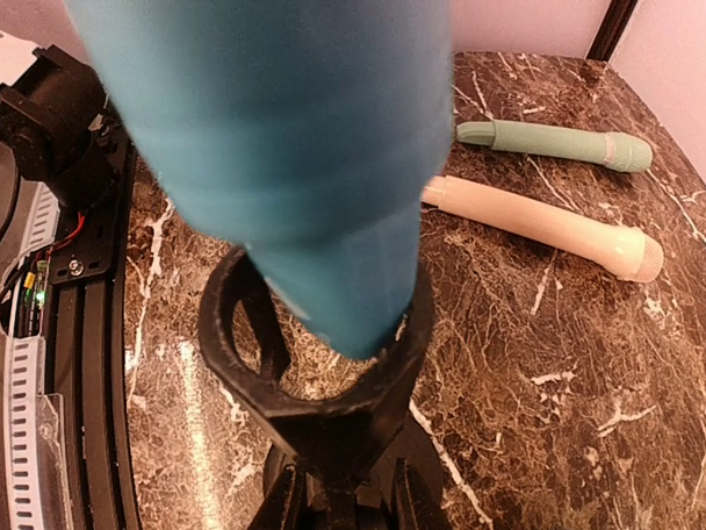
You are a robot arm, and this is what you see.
Input: In OpenGL-style texture coordinates with v = 0 at the bottom of the image, which has the greater v, the beige microphone at 622,250 or the green microphone at 620,151?
Output: the green microphone
Input: If this image were displayed mirrored, would the beige microphone at 622,250 show up on the left or right half?
Output: left
Input: With columns numbered from the right edge, is the column shift that would bring the green microphone at 620,151 to the centre negative or positive?
Output: positive
